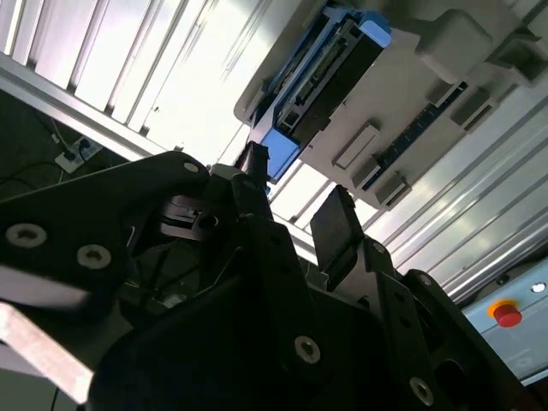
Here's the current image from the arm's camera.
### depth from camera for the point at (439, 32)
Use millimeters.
Approximately 182 mm.

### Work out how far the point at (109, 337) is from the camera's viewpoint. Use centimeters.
Approximately 6.5 cm.

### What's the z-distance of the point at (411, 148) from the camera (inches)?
Approximately 14.2 in.

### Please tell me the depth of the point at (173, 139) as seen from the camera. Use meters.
Approximately 0.369 m.

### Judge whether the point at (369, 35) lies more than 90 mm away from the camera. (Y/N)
Y.

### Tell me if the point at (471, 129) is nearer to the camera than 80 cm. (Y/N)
Y.

